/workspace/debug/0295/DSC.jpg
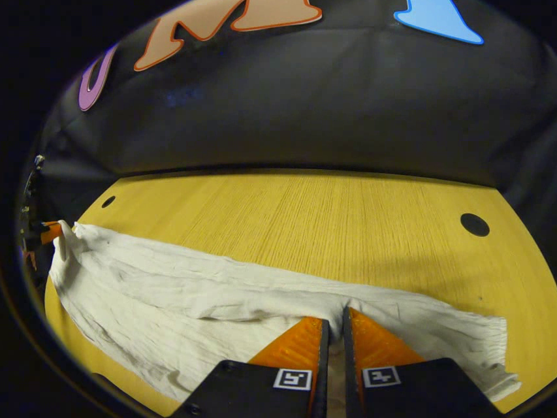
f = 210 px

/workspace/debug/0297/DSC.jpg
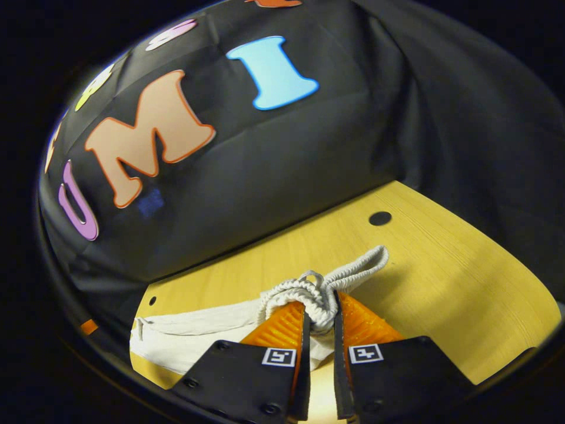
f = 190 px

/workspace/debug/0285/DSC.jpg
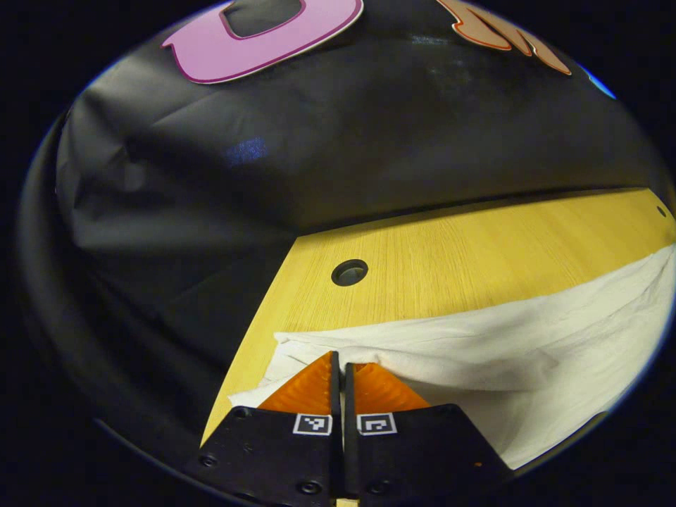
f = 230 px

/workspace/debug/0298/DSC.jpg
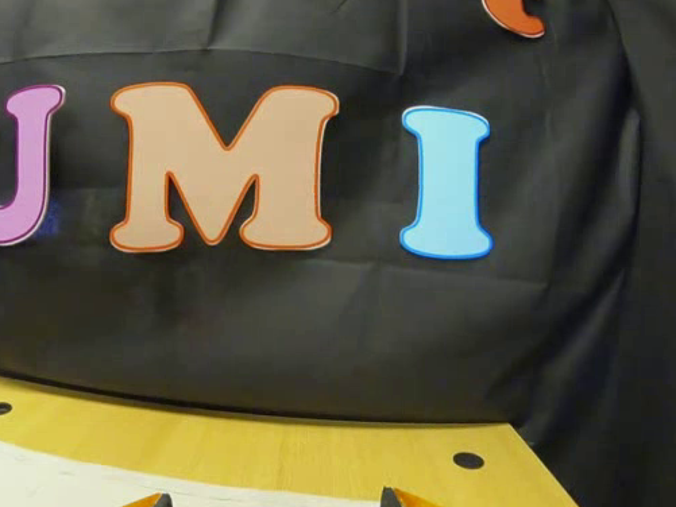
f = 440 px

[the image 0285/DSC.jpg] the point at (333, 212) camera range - 386 mm
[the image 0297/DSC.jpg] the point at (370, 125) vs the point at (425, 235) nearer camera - the point at (425, 235)
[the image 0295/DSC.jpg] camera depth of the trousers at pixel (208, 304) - 169 mm
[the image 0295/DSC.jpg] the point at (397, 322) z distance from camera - 128 mm
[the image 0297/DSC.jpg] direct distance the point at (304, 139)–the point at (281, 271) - 341 mm
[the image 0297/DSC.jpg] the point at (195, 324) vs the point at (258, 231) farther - the point at (258, 231)
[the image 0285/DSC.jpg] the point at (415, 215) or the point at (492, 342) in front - the point at (492, 342)
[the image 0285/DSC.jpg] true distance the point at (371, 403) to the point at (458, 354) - 108 mm
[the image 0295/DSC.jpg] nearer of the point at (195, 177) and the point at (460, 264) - the point at (460, 264)
